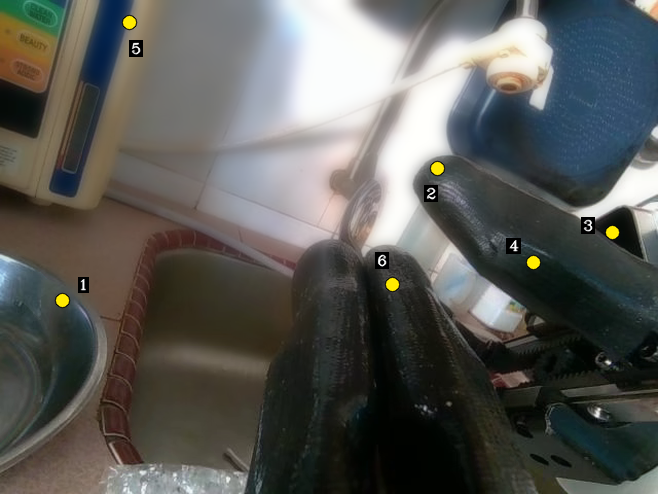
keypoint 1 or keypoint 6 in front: keypoint 6
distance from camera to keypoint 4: 10.4 cm
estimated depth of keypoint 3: 16.7 cm
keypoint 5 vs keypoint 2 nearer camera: keypoint 2
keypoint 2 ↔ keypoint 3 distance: 10.2 cm
